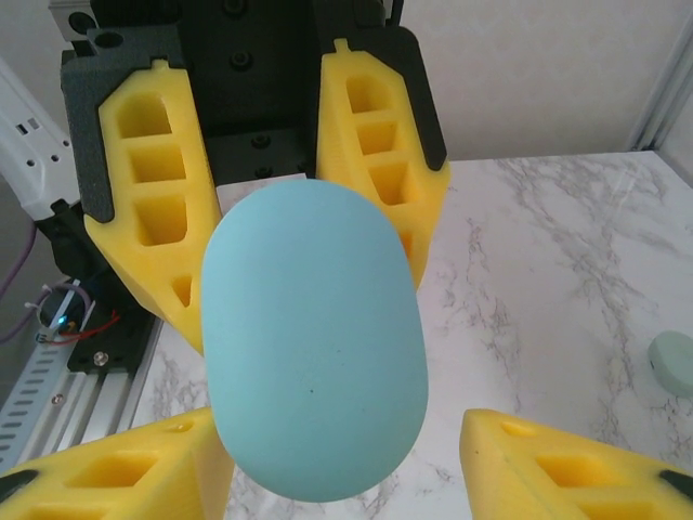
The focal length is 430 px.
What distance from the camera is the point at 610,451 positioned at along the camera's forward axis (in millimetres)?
69

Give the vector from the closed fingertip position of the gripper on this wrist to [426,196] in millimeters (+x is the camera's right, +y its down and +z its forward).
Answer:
(18, -51, 8)

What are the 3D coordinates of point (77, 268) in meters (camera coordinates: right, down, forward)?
(-0.256, 0.005, 0.403)

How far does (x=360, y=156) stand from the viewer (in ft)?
0.330

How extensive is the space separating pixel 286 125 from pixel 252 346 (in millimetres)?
94

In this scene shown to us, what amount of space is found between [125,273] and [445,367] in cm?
37.3

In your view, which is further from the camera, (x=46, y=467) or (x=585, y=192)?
(x=585, y=192)

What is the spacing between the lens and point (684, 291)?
1.544 feet

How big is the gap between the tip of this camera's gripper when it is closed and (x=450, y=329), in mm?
372

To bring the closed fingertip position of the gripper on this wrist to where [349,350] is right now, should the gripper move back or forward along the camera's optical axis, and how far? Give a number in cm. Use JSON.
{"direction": "back", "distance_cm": 1.8}

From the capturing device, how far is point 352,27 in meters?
0.110

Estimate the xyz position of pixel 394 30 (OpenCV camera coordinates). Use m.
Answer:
(0.013, -0.062, 0.113)

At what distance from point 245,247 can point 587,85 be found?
756mm

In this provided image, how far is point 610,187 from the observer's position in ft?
1.998

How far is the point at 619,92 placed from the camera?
672 millimetres

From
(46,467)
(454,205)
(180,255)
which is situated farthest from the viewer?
(454,205)

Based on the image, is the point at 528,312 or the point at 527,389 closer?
the point at 527,389

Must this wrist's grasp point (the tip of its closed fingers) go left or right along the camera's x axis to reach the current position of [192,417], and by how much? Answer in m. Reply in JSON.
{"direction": "left", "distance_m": 0.030}

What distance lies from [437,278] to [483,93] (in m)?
0.344

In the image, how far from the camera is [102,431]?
0.385 metres

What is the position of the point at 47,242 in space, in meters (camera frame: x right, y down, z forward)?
(-0.410, -0.029, 0.580)

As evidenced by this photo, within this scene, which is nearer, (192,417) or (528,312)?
(192,417)

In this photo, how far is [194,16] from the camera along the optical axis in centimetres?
11.1

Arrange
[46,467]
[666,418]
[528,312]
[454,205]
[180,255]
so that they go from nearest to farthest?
[46,467], [180,255], [666,418], [528,312], [454,205]

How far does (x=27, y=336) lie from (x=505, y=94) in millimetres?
720

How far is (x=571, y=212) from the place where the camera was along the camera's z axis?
1.882 ft

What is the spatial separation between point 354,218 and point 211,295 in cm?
3.0
